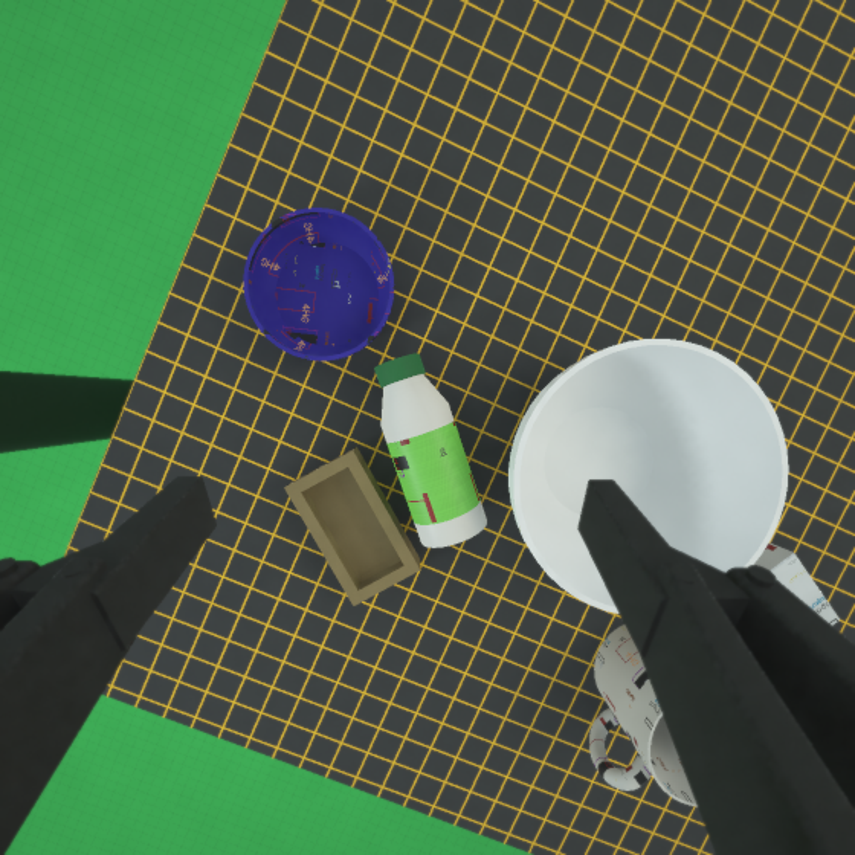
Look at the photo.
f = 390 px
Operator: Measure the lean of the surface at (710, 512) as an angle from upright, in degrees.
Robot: 28 degrees
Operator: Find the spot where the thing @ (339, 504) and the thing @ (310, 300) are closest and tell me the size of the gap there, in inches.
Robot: 2.3 inches
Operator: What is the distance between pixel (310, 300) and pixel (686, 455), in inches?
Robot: 10.7 inches
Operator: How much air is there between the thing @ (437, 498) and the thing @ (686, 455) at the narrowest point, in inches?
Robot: 0.8 inches
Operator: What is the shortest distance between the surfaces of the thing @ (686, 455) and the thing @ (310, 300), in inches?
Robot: 3.9 inches
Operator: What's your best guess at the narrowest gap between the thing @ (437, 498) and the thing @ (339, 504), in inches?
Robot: 0.4 inches
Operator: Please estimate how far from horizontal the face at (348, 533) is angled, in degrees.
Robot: 0 degrees
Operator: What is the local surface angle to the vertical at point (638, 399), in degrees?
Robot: 47 degrees
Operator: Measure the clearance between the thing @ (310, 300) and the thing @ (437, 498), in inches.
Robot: 0.5 inches
